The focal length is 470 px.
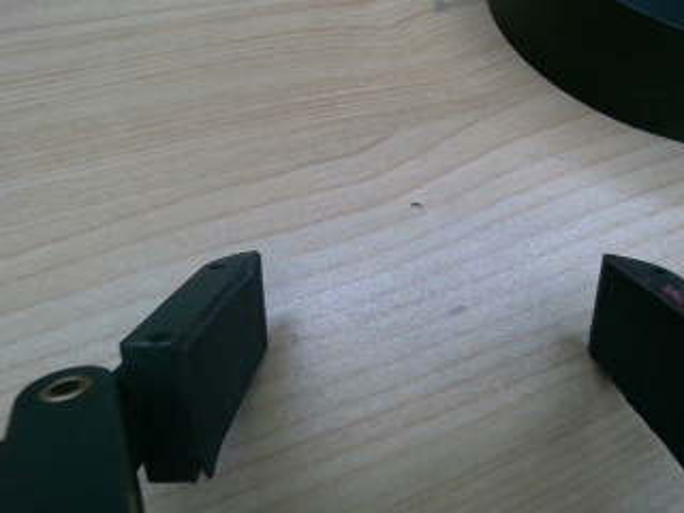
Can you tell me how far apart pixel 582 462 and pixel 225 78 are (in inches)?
5.84

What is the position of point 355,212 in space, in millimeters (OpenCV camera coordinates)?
(4, -12, 126)

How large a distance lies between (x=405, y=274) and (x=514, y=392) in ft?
0.126

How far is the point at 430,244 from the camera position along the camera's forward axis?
12.0cm

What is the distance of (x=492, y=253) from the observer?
0.392 feet

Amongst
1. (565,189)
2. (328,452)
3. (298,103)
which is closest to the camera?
(328,452)

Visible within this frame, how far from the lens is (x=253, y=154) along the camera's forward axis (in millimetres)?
138

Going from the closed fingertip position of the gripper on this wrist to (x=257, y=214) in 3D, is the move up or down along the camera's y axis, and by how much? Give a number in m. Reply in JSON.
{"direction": "up", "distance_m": 0.019}

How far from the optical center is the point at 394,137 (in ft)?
0.455

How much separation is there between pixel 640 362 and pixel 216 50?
0.506 feet

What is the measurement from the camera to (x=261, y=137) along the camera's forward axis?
0.141 meters

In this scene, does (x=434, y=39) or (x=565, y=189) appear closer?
(x=565, y=189)

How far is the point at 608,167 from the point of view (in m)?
0.129

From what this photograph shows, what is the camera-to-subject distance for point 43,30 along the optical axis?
0.170 m

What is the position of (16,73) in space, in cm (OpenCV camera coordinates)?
(-10.5, -6.0, 16.1)

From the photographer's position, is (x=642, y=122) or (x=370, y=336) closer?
(x=370, y=336)

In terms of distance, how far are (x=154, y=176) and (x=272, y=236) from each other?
0.041 meters

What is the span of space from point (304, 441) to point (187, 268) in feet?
0.173

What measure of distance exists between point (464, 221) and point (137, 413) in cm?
8.9

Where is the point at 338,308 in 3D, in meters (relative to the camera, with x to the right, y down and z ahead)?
(-0.001, 0.013, 0.116)

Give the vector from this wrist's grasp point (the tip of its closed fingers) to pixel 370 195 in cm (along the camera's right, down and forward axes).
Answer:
(-1.2, -2.4, 1.6)

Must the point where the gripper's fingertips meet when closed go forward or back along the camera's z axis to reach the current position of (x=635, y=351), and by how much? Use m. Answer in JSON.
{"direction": "back", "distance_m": 0.039}

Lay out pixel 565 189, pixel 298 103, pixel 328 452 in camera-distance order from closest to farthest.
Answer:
pixel 328 452, pixel 565 189, pixel 298 103

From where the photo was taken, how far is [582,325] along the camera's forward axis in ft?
0.359

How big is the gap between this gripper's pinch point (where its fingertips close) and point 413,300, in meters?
0.005

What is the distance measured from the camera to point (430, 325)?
112 millimetres

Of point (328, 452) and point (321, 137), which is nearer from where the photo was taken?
point (328, 452)
